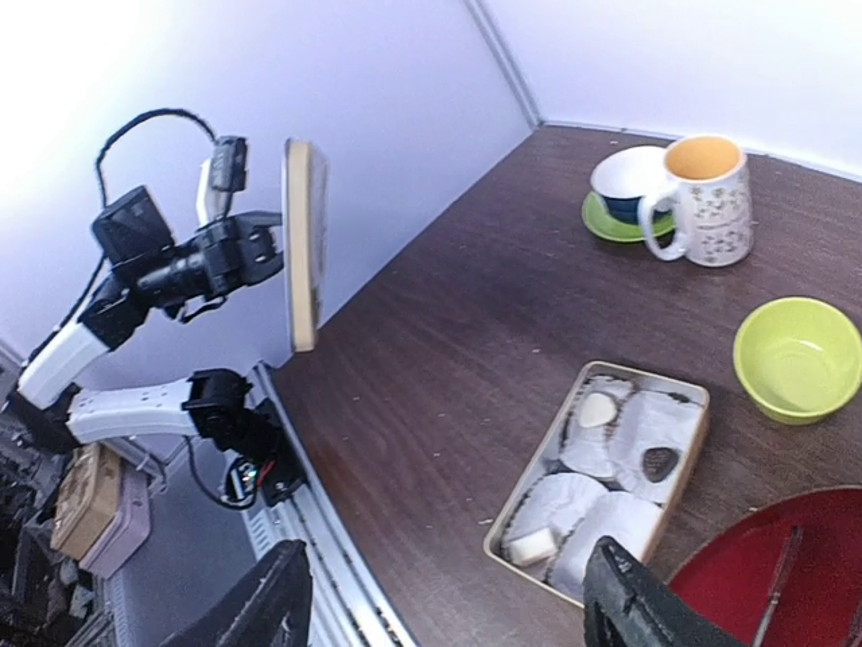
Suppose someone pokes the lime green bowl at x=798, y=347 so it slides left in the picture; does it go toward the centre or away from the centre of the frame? toward the centre
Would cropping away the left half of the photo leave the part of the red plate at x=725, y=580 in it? yes
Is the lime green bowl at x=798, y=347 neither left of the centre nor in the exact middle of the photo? yes
